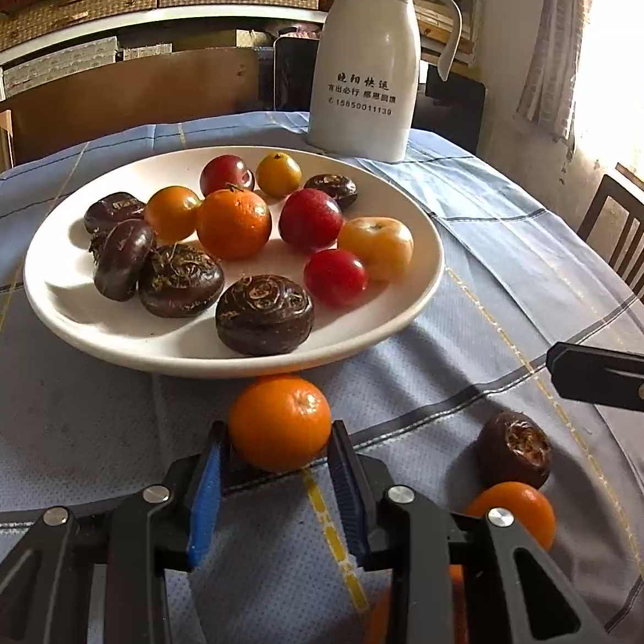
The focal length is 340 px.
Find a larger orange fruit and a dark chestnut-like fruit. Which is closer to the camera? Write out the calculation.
Larger orange fruit: at (280, 419), depth ≈ 10.0 cm
Dark chestnut-like fruit: at (265, 315), depth ≈ 13.5 cm
Depths: 10.0 < 13.5
Closer to the camera: larger orange fruit
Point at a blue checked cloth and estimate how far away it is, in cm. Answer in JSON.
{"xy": [283, 615], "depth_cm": 8.9}
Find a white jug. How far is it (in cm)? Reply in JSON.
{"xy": [365, 81], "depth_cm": 29.2}
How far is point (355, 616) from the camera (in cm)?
8.8
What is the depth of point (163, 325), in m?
0.156
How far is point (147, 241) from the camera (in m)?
0.147
